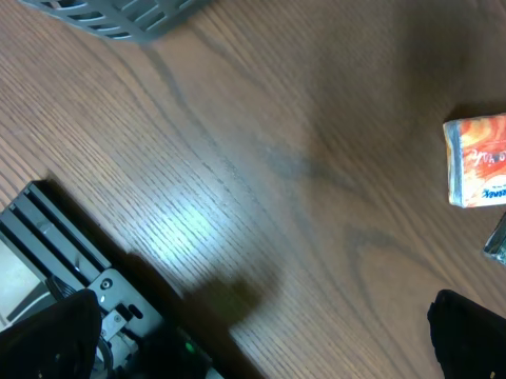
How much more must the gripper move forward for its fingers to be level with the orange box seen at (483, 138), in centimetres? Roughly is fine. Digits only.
19

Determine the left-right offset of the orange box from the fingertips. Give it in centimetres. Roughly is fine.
right 18

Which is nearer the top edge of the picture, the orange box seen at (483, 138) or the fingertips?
the orange box seen at (483, 138)

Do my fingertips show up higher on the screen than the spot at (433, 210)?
no

